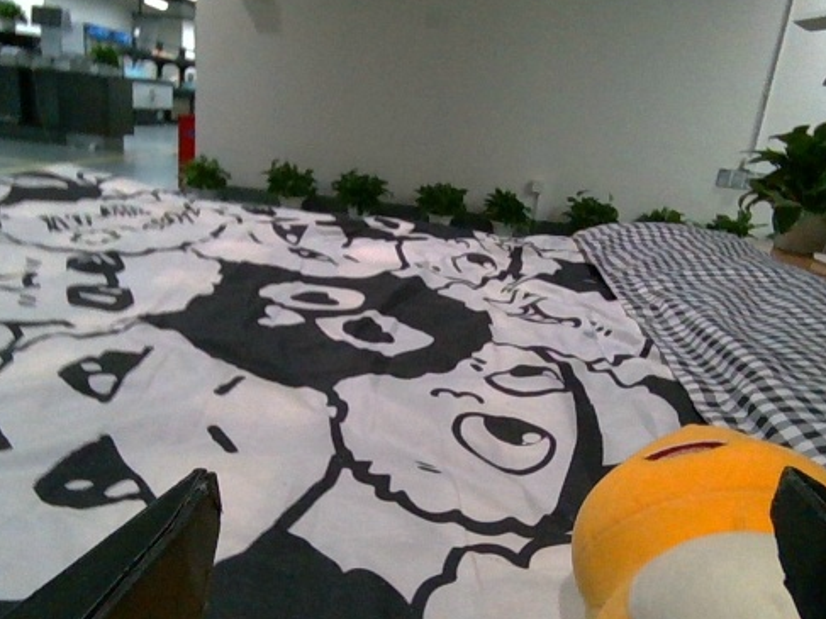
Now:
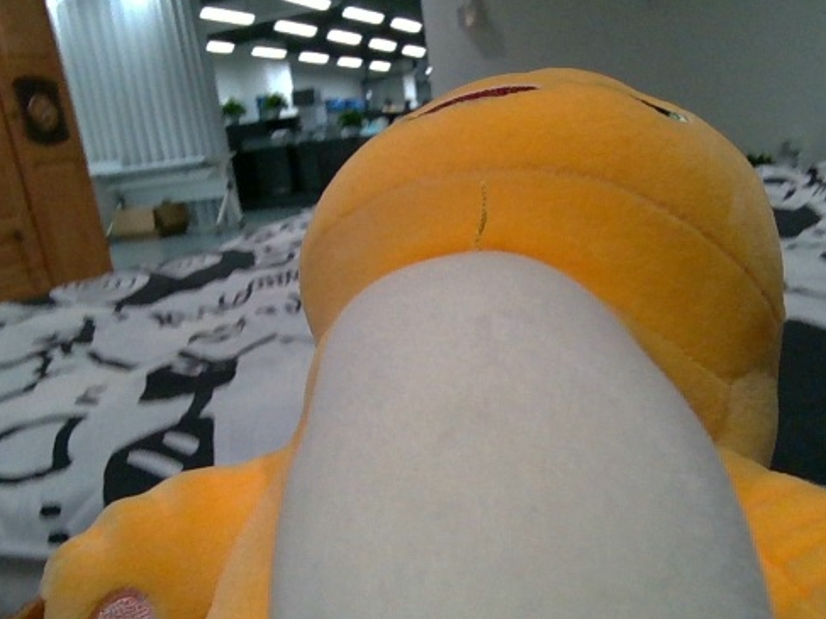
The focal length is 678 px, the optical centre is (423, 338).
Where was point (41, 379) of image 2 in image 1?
out of view
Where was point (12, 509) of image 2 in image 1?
out of view
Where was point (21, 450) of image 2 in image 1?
out of view
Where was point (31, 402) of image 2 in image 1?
out of view
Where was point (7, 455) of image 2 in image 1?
out of view
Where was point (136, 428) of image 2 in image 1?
out of view
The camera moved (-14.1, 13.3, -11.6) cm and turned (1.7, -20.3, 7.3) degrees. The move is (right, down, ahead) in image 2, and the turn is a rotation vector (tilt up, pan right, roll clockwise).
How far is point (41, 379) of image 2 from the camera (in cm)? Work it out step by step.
Same point in image 1: out of view, so can't triangulate
Estimated depth ~ 54.4 cm
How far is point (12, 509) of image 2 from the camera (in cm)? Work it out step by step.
Same point in image 1: out of view, so can't triangulate
Estimated depth ~ 37.8 cm
